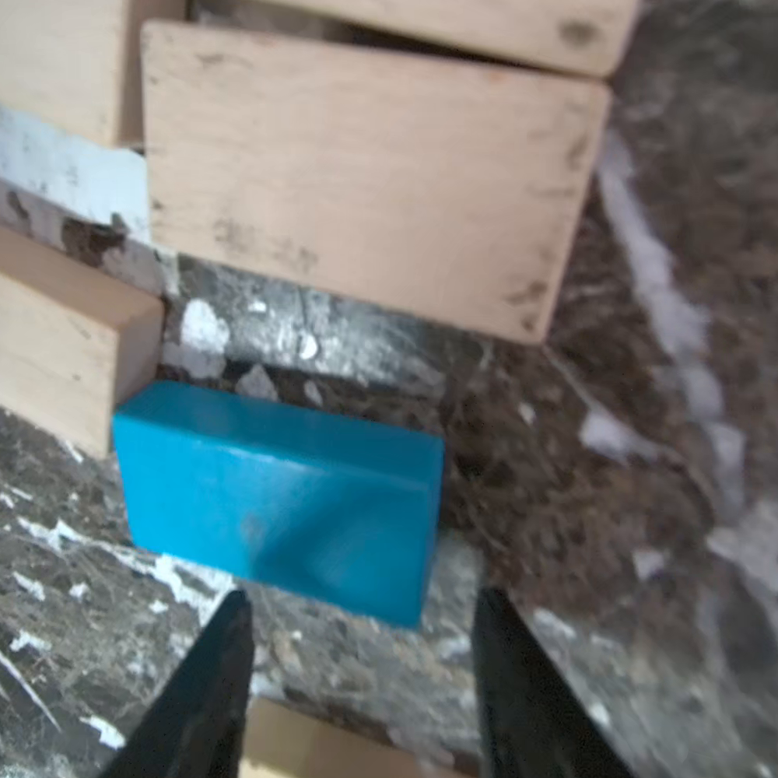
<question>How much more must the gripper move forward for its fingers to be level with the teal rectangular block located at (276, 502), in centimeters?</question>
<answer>The fingertips would draw even with the teal rectangular block located at (276, 502) after a forward move of 0.6 centimeters.</answer>
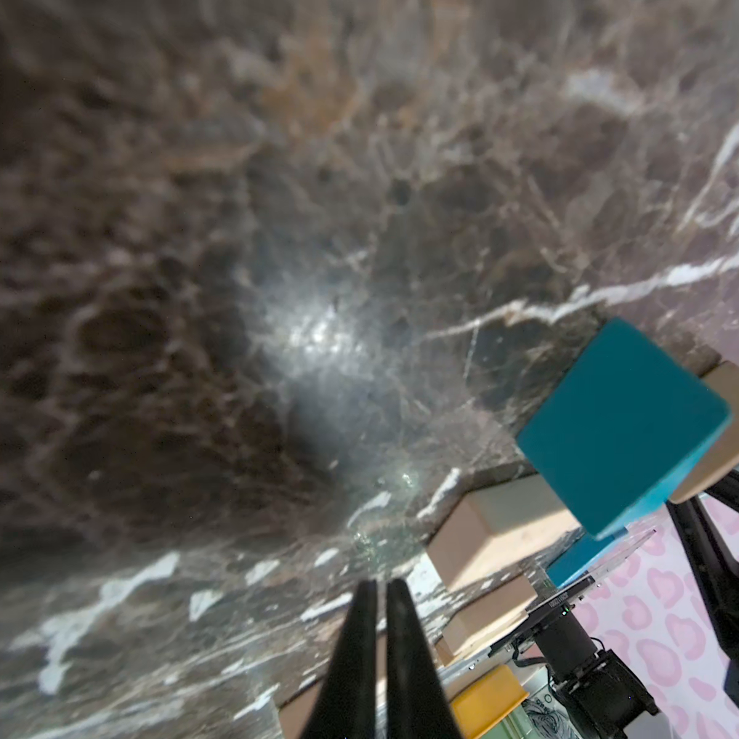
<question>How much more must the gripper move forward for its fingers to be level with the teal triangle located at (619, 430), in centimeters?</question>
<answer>The fingertips would draw even with the teal triangle located at (619, 430) after a forward move of 1.4 centimeters.</answer>
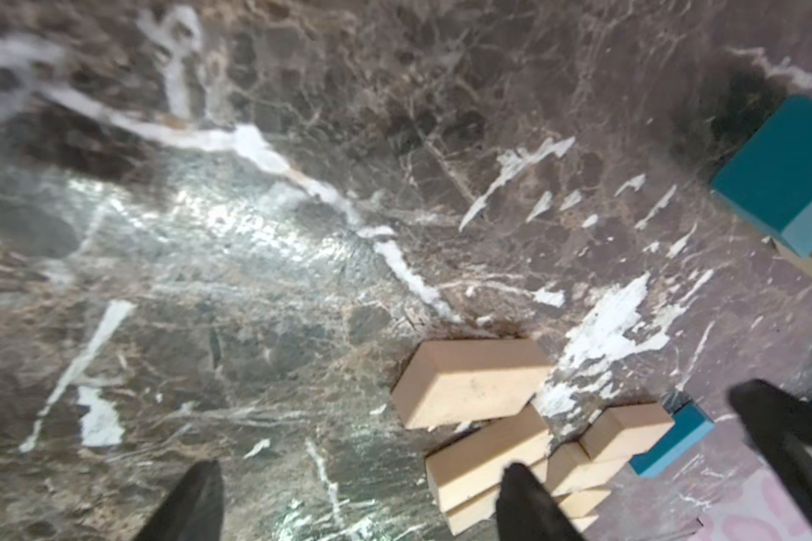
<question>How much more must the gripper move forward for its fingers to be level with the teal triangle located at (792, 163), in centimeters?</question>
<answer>The fingertips would draw even with the teal triangle located at (792, 163) after a forward move of 10.2 centimeters.</answer>
